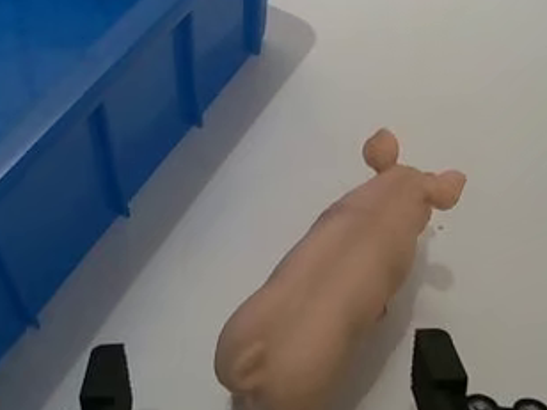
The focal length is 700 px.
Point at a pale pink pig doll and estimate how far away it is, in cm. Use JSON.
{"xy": [334, 284], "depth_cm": 16.6}
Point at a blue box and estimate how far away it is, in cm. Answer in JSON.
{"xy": [130, 109], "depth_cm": 20.8}
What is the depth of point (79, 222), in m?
0.21
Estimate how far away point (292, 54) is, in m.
0.29
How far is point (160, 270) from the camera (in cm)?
22.2
